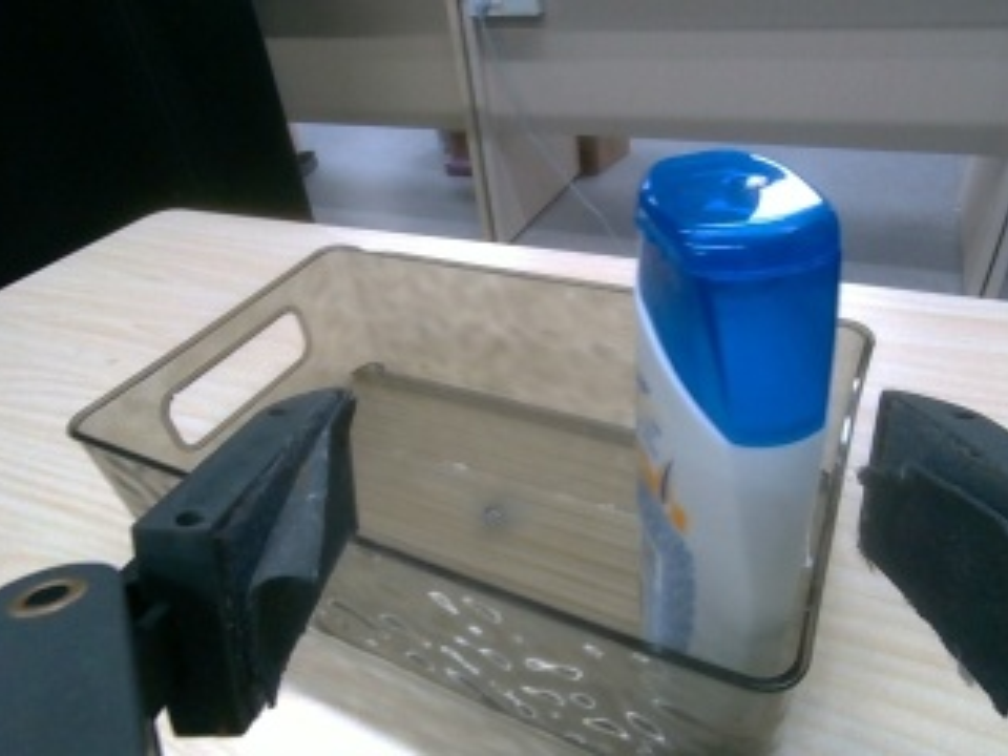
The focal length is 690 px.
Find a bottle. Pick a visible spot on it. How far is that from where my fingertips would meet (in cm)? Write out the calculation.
Where the fingertips would meet: at (597, 431), depth ≈ 11.2 cm
Bottle: at (729, 392), depth ≈ 12.3 cm
Ahead = object depth - fingertip depth = 12.3 - 11.2 = 1.1 cm
Right of the fingertips ≈ 2.5 cm
Down from the fingertips ≈ -0.6 cm
Distance = √(ahead² + right² + down²) = √(1.1² + 2.5² + (-0.6)²) = 2.8 cm
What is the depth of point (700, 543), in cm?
14.9
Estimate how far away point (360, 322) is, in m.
0.378
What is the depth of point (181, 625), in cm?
6.6
